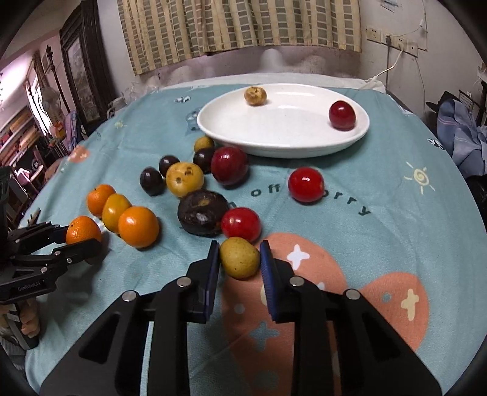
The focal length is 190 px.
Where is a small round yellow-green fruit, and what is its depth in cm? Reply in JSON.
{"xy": [239, 257], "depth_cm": 11.2}
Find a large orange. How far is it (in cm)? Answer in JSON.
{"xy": [137, 223], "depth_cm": 14.0}
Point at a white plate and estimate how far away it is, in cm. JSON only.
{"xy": [291, 127], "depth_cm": 25.1}
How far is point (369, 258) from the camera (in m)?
0.108
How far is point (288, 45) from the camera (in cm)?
66.9
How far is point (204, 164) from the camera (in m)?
0.202
